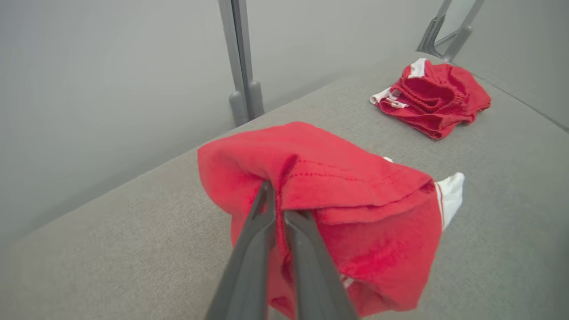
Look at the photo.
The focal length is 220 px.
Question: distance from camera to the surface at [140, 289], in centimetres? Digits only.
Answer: 22.7

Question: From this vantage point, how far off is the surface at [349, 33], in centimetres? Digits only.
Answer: 75.7

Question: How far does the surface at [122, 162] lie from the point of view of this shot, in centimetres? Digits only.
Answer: 55.8

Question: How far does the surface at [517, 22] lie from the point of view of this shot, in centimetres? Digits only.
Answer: 73.9

